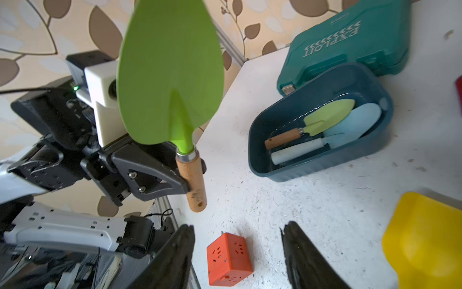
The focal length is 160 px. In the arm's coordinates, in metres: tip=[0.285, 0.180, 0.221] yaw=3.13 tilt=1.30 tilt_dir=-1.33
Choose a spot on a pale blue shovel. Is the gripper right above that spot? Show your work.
Pale blue shovel: at (360, 122)
Going straight down, the gripper lands at: (346, 271)
Error right in the picture ≈ 0.102 m
Error up in the picture ≈ 0.174 m
Picture right, in the arm's axes = (cos(yaw), sin(yaw)) = (cos(3.13), sin(3.13)) = (-1.000, 0.012)
Picture up, in the arm's axes = (-sin(yaw), cos(yaw)) = (-0.012, -1.000)
Move = error right × picture right + error up × picture up = 0.102 × (-1.000, 0.012) + 0.174 × (-0.012, -1.000) = (-0.104, -0.173) m
Target = tip + move = (0.285, 0.180) + (-0.104, -0.173) = (0.181, 0.007) m
Length of the move = √((-0.104)² + (-0.173)²) = 0.202 m
Lined up (within 0.02 m)? 0.202 ≥ 0.02, so no
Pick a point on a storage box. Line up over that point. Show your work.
Storage box: at (324, 165)
Going straight down, the gripper lands at: (346, 271)
Error right in the picture ≈ 0.028 m (as if seen from straight overhead; perspective puts the point's pixel left of the landing spot)
Error up in the picture ≈ 0.128 m
Picture right, in the arm's axes = (cos(yaw), sin(yaw)) = (cos(3.13), sin(3.13)) = (-1.000, 0.012)
Picture up, in the arm's axes = (-sin(yaw), cos(yaw)) = (-0.012, -1.000)
Move = error right × picture right + error up × picture up = 0.028 × (-1.000, 0.012) + 0.128 × (-0.012, -1.000) = (-0.030, -0.128) m
Target = tip + move = (0.285, 0.180) + (-0.030, -0.128) = (0.255, 0.052) m
Length of the move = √((-0.030)² + (-0.128)²) = 0.131 m
Lined up to begin with (within 0.02 m)? 0.131 ≥ 0.02, so no
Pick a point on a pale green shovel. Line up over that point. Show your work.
Pale green shovel: at (330, 114)
Going straight down, the gripper lands at: (346, 271)
Error right in the picture ≈ 0.070 m (as if seen from straight overhead; perspective puts the point's pixel left of the landing spot)
Error up in the picture ≈ 0.223 m
Picture right, in the arm's axes = (cos(yaw), sin(yaw)) = (cos(3.13), sin(3.13)) = (-1.000, 0.012)
Picture up, in the arm's axes = (-sin(yaw), cos(yaw)) = (-0.012, -1.000)
Move = error right × picture right + error up × picture up = 0.070 × (-1.000, 0.012) + 0.223 × (-0.012, -1.000) = (-0.073, -0.222) m
Target = tip + move = (0.285, 0.180) + (-0.073, -0.222) = (0.212, -0.042) m
Length of the move = √((-0.073)² + (-0.222)²) = 0.234 m
Lined up to begin with (within 0.02 m)? 0.234 ≥ 0.02, so no
